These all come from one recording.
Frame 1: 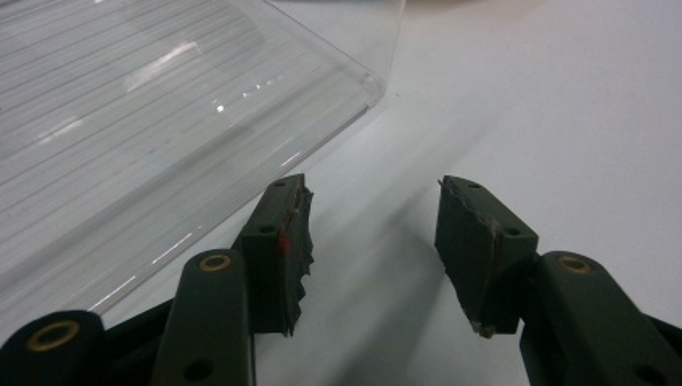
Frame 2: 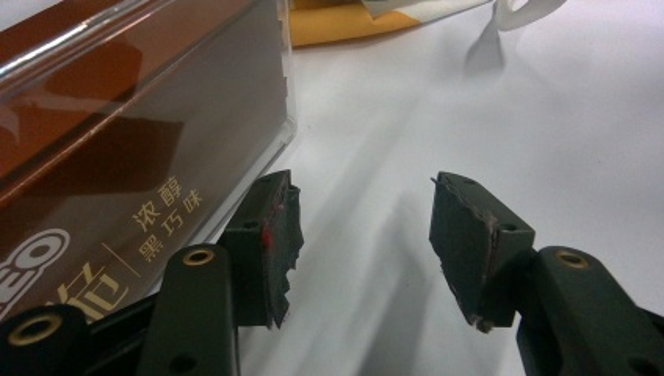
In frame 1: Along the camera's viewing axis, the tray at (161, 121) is 5.2 inches out.
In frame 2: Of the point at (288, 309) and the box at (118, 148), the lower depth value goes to the box at (118, 148).
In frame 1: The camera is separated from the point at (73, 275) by 4.1 inches.
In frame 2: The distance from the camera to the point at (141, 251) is 3.8 inches.
